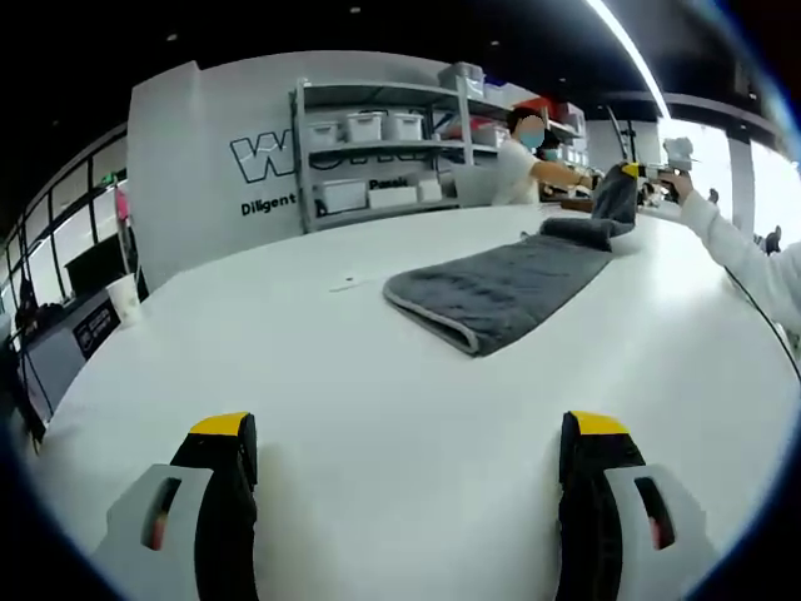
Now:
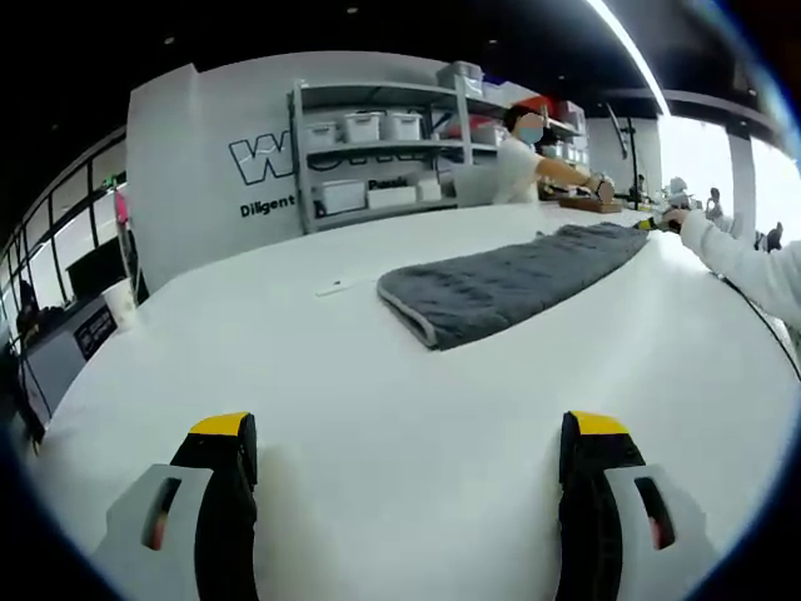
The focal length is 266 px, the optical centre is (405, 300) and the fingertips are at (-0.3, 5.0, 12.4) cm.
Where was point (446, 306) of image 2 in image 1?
[477, 310]
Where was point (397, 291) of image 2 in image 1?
[410, 295]
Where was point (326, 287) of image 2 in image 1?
[335, 284]
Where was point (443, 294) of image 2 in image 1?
[462, 298]
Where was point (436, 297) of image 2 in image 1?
[457, 301]
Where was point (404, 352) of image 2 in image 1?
[413, 353]
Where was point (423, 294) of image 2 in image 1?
[442, 299]
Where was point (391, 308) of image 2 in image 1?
[401, 311]
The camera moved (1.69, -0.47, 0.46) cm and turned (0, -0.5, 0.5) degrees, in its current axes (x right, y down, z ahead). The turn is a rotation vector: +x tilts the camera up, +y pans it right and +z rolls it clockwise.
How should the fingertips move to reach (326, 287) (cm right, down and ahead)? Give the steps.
Same point in image 1: (335, 284)
Lens distortion: too large to triangulate
Depth by eye ≈ 33.4 cm
Right of the camera ≈ -10.3 cm
Down from the camera ≈ -1.7 cm
From the fingertips = (right, down, depth) - fingertips = (-10.3, -1.7, 33.4) - (-0.3, 5.0, 12.4) = (-10.0, -6.7, 21.0) cm
Between the fingers? no
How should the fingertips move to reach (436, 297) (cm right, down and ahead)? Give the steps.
Same point in image 1: (457, 301)
Lens distortion: too large to triangulate
Depth by eye ≈ 24.5 cm
Right of the camera = (x - centre x) * depth / focal length = (436 - 405) * 24.5 / 266 = 2.9 cm
Down from the camera = (y - centre y) * depth / focal length = (297 - 300) * 24.5 / 266 = -0.3 cm
From the fingertips = (right, down, depth) - fingertips = (2.9, -0.3, 24.5) - (-0.3, 5.0, 12.4) = (3.2, -5.3, 12.1) cm
Between the fingers? no
